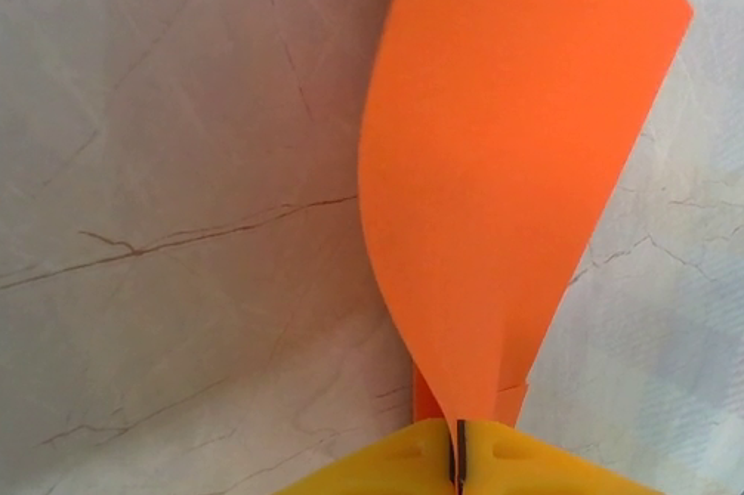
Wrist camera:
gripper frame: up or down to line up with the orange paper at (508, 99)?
Up
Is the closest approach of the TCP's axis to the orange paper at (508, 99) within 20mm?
No
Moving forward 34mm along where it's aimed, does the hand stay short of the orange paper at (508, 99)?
Yes
